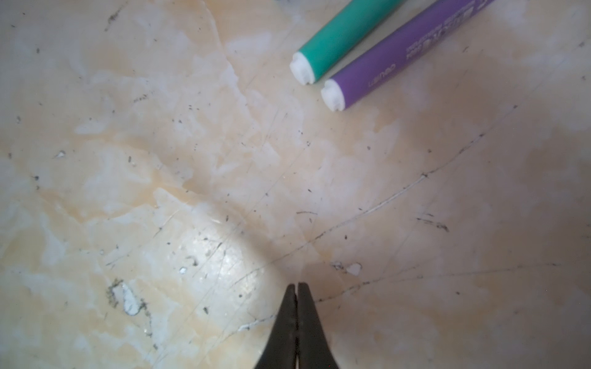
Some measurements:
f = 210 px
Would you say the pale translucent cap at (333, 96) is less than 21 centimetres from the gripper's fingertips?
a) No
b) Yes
b)
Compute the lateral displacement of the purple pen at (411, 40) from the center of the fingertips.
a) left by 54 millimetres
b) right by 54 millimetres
b)
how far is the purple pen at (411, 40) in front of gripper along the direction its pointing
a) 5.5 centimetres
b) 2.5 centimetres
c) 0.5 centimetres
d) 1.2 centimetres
a)
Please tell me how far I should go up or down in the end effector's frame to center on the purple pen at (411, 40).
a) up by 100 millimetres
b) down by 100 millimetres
a)
